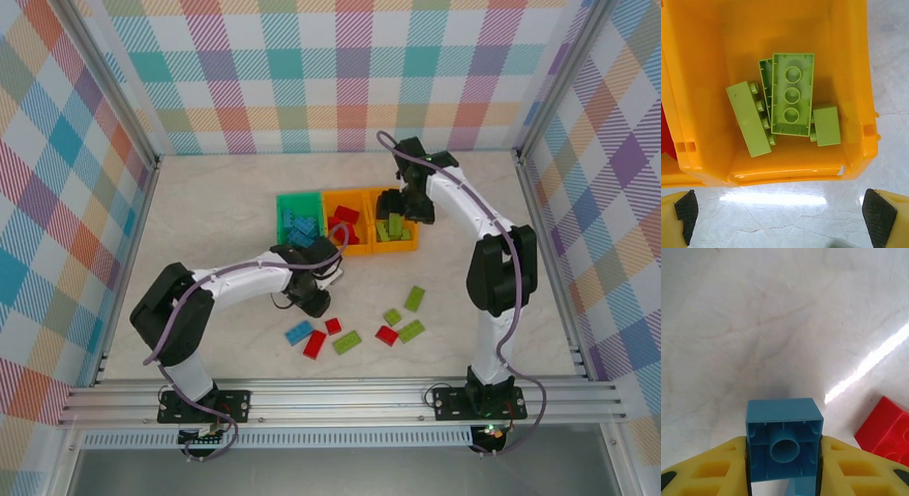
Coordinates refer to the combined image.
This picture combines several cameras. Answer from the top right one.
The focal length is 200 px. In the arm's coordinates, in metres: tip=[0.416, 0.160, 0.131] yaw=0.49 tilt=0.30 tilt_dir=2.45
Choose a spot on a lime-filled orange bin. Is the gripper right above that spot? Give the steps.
Lime-filled orange bin: pixel (851, 78)
Where the gripper would land: (791, 140)
Offset right in the image ≈ 0.039 m
Offset up in the image ≈ 0.055 m
Image right, in the arm's axes = (cos(yaw), sin(yaw)) = (cos(0.49), sin(0.49)) = (0.882, 0.471)
Image up, in the arm's axes = (-sin(yaw), cos(yaw)) = (-0.471, 0.882)
Move = offset right · image right + offset up · image up = 0.039 · (0.882, 0.471) + 0.055 · (-0.471, 0.882) = (0.008, 0.067) m
Goal = tip + move = (0.416, 0.160) + (0.008, 0.067) = (0.424, 0.227) m
Distance to move = √(0.008² + 0.067²) = 0.067 m
Lined up (within 0.02 m)? 0.067 ≥ 0.02, so no
